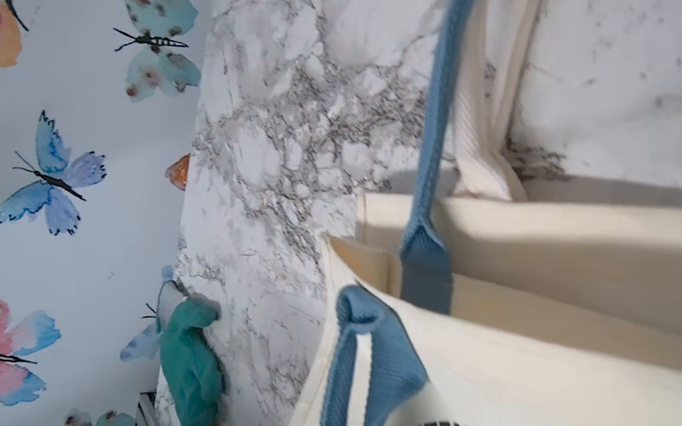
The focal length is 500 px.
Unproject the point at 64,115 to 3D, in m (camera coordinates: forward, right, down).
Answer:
(0.663, -0.335, -0.109)

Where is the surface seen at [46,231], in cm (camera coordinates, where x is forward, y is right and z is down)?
(67.3, -36.7, 2.4)

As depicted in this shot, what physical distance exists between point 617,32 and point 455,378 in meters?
0.142

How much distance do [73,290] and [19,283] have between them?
0.192 ft

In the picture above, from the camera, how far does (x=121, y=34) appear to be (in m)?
0.678

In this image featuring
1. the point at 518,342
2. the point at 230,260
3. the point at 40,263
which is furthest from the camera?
the point at 40,263

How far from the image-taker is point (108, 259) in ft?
2.341

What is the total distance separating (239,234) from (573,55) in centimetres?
36.4

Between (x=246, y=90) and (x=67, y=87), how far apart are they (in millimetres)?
272

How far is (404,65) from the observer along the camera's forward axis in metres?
0.311

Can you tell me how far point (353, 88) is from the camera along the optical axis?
0.357m

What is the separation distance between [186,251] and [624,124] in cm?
55.2

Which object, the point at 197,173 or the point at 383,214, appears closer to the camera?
the point at 383,214

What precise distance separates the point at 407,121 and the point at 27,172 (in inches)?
21.47

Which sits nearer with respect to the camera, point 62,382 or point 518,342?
point 518,342

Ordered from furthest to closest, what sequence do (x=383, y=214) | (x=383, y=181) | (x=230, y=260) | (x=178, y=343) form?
(x=178, y=343), (x=230, y=260), (x=383, y=181), (x=383, y=214)

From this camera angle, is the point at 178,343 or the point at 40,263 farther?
the point at 40,263

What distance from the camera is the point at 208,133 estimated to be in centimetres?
61.9

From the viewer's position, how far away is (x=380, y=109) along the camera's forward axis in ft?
1.069

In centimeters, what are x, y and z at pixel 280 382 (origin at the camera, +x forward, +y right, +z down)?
(40.2, -4.7, 12.8)

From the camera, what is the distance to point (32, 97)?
0.643 m

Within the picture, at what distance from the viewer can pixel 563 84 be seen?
0.213 meters

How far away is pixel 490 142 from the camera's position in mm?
225
